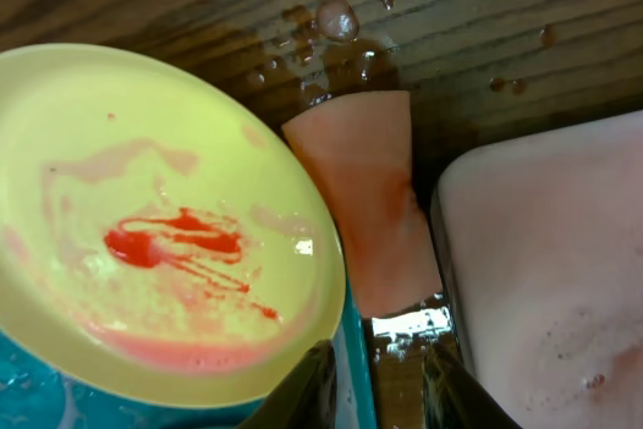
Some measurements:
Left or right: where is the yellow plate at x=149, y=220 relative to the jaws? left
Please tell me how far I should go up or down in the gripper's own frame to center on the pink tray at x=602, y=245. down by 2.1 cm
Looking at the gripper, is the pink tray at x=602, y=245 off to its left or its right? right
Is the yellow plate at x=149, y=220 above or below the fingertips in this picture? above
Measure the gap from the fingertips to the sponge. 8.3 cm
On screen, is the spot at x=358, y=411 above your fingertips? no
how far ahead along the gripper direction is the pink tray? 9.9 cm
